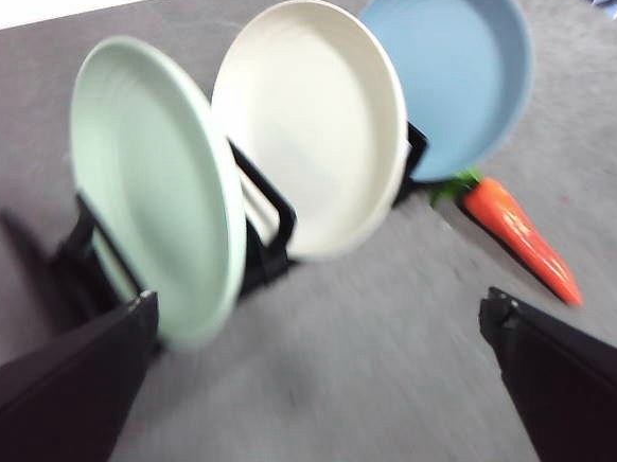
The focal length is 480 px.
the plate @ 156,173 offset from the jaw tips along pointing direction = 0.219 m
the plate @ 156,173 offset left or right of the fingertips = 0.120 m to the left
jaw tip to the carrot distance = 0.388 m
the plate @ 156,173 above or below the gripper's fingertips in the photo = above
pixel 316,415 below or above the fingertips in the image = below
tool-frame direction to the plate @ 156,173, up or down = down
